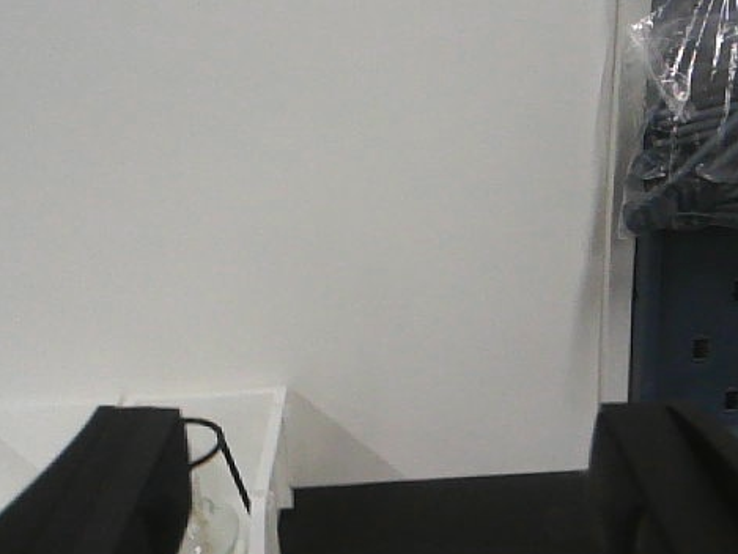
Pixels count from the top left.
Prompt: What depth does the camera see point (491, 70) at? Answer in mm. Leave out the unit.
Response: 685

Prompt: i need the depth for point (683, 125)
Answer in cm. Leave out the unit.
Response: 62.2

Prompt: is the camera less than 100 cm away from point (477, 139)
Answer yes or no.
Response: yes

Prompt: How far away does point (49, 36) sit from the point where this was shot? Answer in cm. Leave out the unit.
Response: 67.0

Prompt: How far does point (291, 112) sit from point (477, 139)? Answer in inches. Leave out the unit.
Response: 6.7

